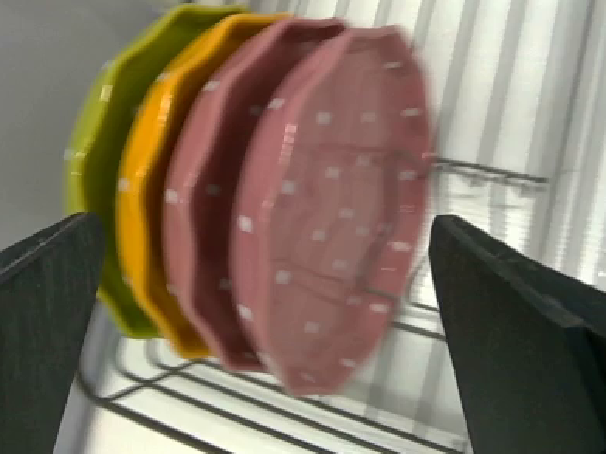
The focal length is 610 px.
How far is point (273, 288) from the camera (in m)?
0.267
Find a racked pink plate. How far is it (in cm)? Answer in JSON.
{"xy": [330, 194], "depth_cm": 31.9}
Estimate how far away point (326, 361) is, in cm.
32.1
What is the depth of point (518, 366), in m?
0.093
